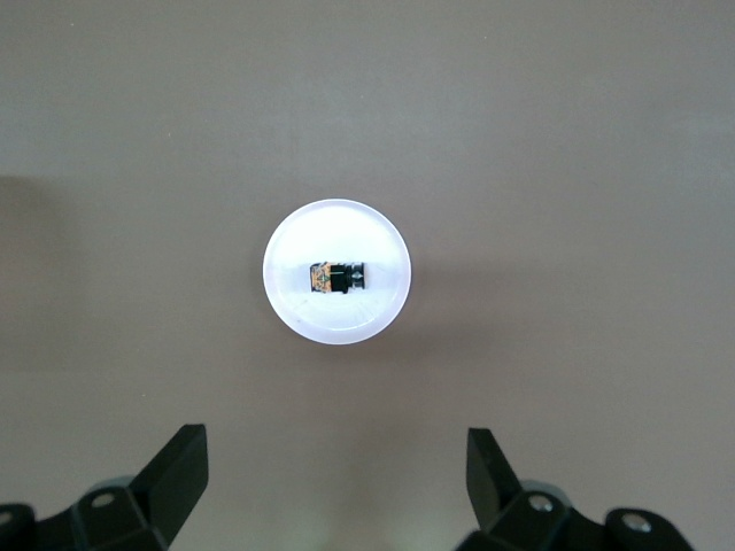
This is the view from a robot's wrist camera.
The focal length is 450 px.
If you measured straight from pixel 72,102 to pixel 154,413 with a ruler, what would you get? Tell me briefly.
approx 41.3 centimetres
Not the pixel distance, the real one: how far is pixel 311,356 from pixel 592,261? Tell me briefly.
Approximately 38.5 centimetres.
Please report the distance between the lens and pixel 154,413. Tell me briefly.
61.0 centimetres or so.
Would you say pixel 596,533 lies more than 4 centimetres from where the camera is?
yes
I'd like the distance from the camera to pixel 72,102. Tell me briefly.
Roughly 53.6 centimetres.
